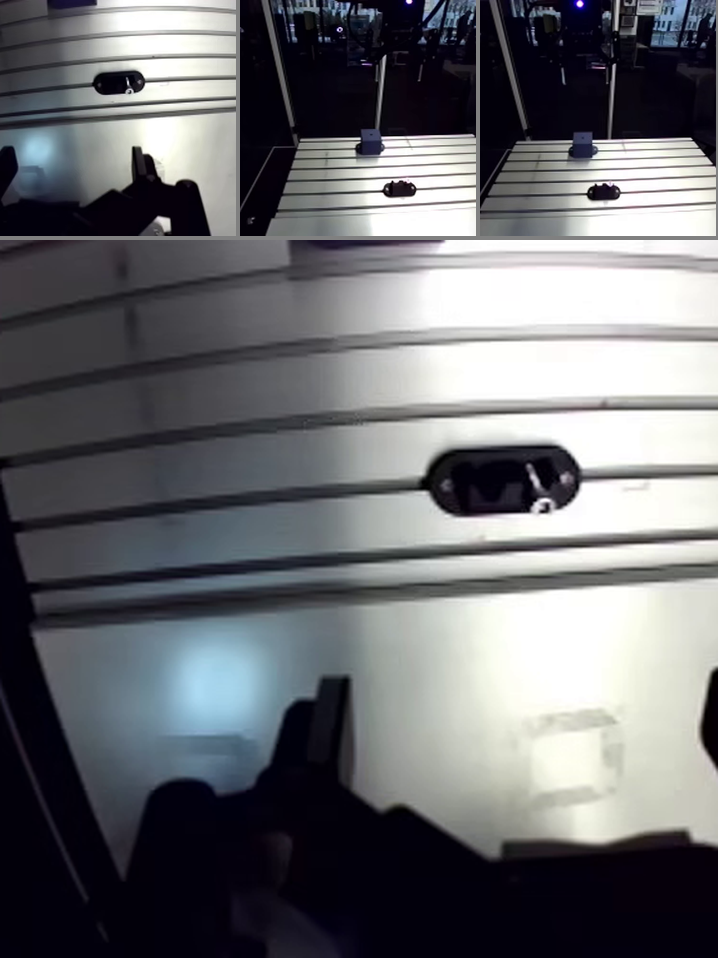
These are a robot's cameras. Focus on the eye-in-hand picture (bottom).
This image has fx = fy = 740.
Is the surface at column 176, row 362 more than 0.69 m from where the picture was taken?
a: Yes b: No

b

What's the distance from my viewpoint to the bolt near column 539, row 485?
a: 0.24 m b: 0.46 m

b

Estimate depth: the surface at column 496, row 548.
a: 0.52 m b: 1.02 m

a

How far does the surface at column 552, row 423 lie from the point of view of this shot?
a: 0.47 m b: 0.12 m c: 0.23 m

a

Tell me how far into the scene the surface at column 165, row 397 sits, measured from the camera.
a: 0.13 m b: 0.24 m c: 0.47 m d: 0.91 m

c

